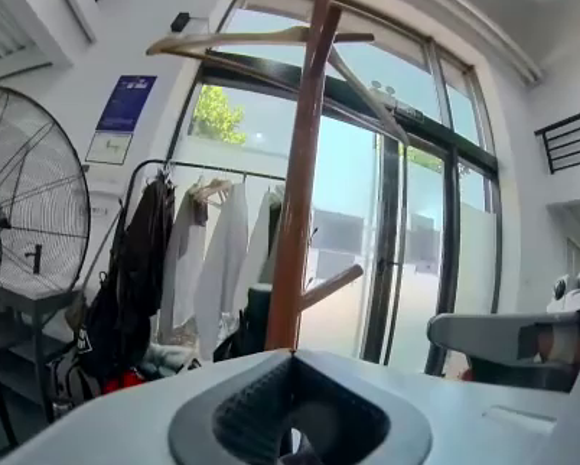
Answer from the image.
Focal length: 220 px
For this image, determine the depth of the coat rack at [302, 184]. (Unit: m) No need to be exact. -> 0.2
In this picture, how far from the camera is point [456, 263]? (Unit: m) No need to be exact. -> 1.8
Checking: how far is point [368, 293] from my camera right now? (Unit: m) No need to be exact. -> 1.7
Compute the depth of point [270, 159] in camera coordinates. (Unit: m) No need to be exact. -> 1.6
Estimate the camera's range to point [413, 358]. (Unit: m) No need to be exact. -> 1.6
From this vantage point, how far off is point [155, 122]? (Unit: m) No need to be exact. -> 1.1
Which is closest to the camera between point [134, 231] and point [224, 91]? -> point [134, 231]
